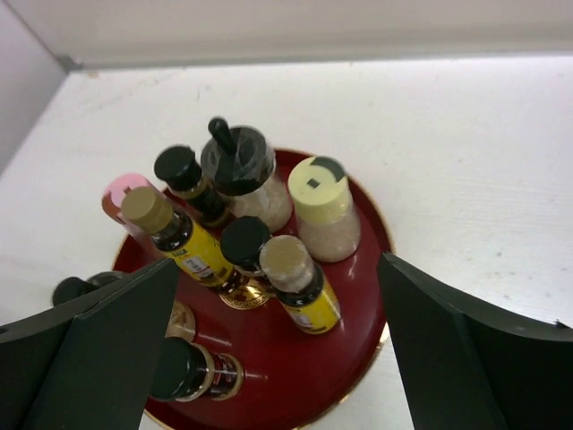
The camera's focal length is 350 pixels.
To bring the tool in line with the condiment bottles at (244, 243), nudge it left.
In the left-right direction, the tan-capped yellow bottle at (303, 291) is displaced from the claw by 1.5 cm right.
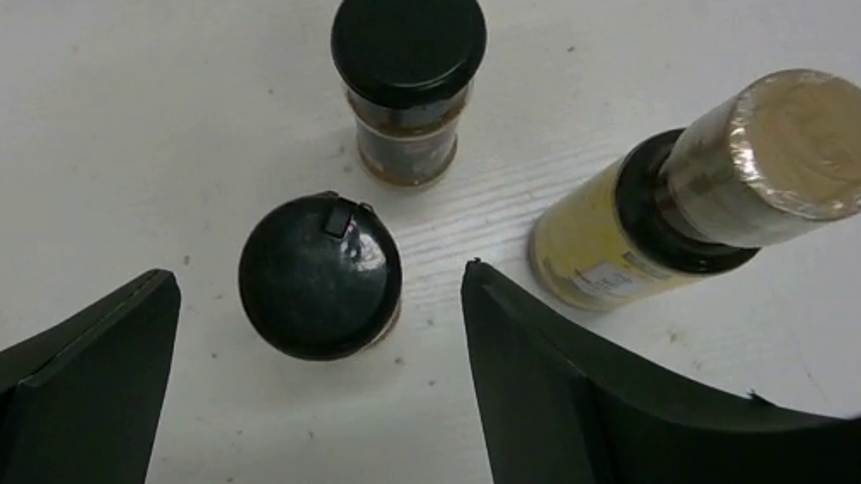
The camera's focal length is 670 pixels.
To bring the tool in line with the yellow bottle at (696, 198), nudge it right.
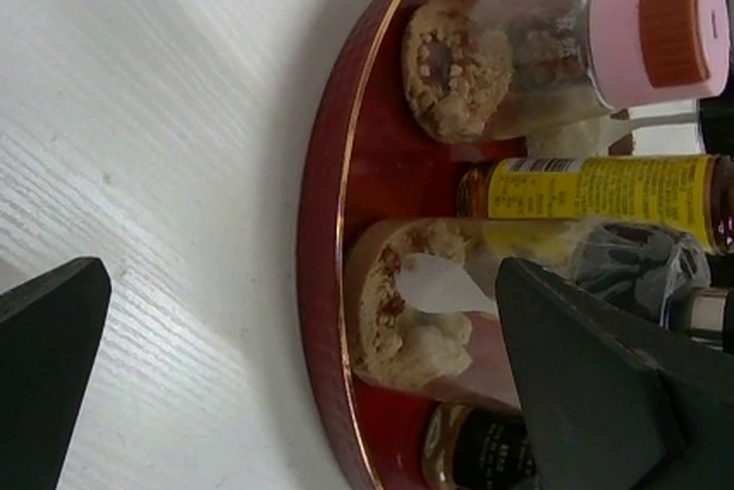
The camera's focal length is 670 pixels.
To bring the tool in line with the yellow-labelled bottle at (592, 188), nudge it right.
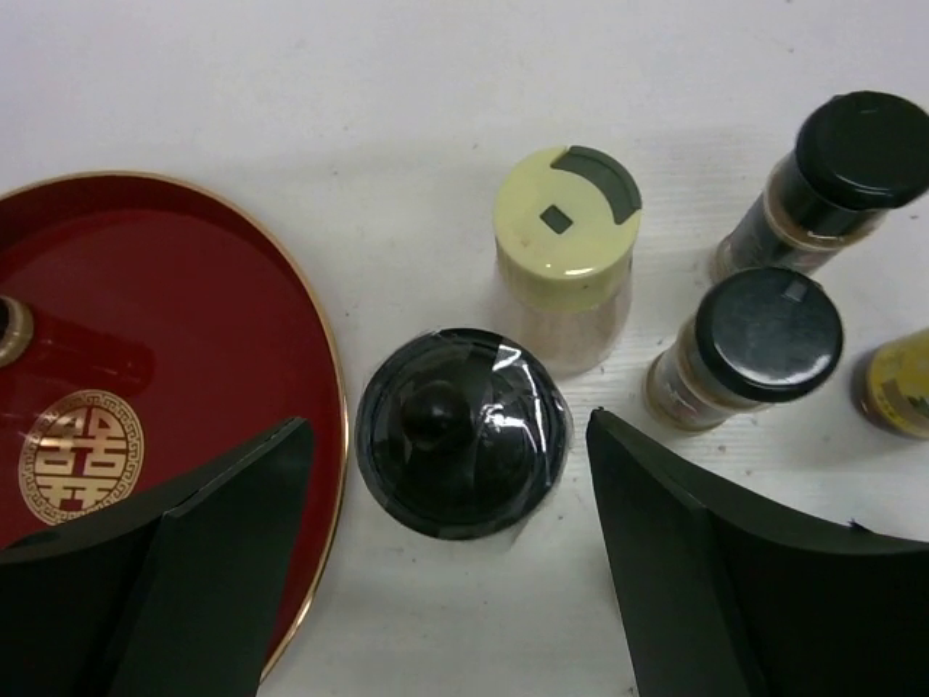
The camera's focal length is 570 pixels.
To bring the tool in line with the red tray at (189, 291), nudge it left.
